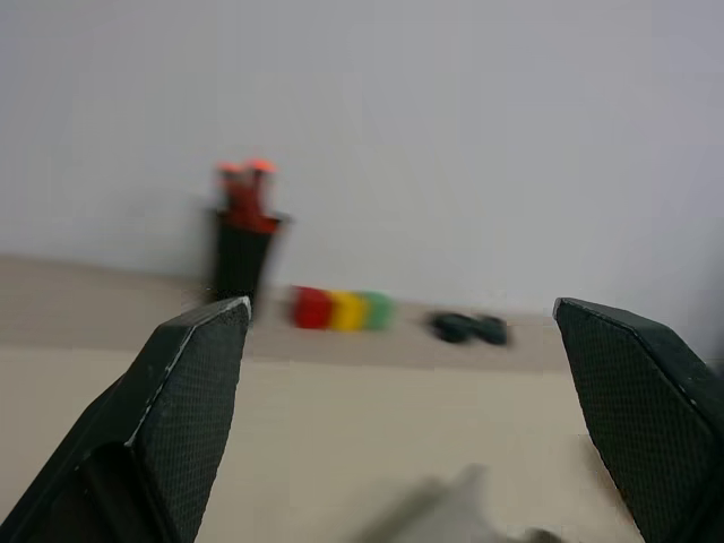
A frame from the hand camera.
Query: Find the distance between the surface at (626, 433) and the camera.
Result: 0.075 m
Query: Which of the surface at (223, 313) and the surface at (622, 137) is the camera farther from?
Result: The surface at (622, 137)
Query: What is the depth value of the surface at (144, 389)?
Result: 0.062 m
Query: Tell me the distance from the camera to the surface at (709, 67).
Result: 0.797 m
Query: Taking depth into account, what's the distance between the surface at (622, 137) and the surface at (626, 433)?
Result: 0.866 m
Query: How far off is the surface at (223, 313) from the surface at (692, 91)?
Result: 1.014 m
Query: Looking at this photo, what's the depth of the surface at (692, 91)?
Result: 0.798 m
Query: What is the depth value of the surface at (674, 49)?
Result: 0.771 m
